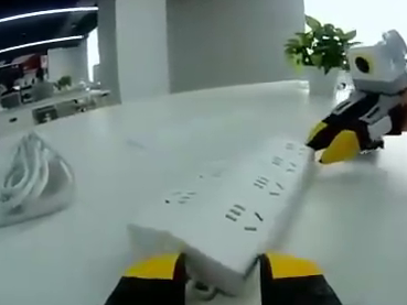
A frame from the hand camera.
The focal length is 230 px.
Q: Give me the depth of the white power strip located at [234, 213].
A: 0.136 m, roughly.
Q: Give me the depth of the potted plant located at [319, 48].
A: 0.821 m, roughly.
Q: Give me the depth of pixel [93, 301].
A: 0.106 m, roughly.
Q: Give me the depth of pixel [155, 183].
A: 0.246 m, roughly.
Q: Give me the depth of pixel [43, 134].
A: 0.524 m, roughly.
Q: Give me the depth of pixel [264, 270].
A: 0.090 m, roughly.
